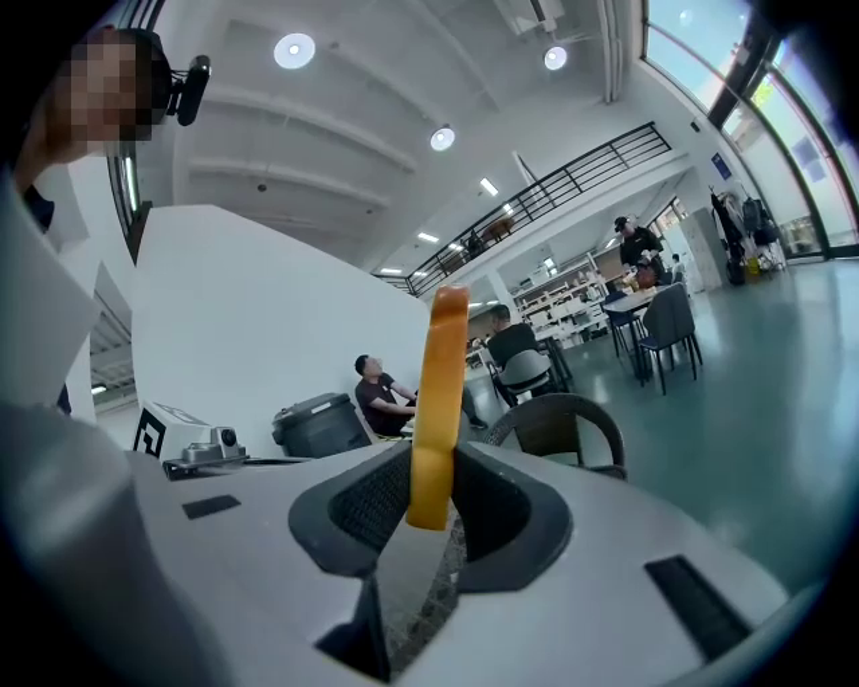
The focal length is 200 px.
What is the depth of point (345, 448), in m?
1.193
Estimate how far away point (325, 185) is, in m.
3.893
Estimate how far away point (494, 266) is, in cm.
441.2
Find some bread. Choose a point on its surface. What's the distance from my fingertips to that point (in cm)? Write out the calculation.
Where the fingertips would meet: pixel (417, 437), depth ~ 10.7 cm
Bread: pixel (432, 403), depth ~ 10.4 cm
Forward = object depth - fingertip depth = 10.4 - 10.7 = -0.3 cm
Right of the fingertips ~ 0.8 cm
Down from the fingertips ~ -2.1 cm
Distance = sqrt(forward**2 + right**2 + down**2) = sqrt((-0.3)**2 + 0.8**2 + (-2.1)**2) = 2.3 cm
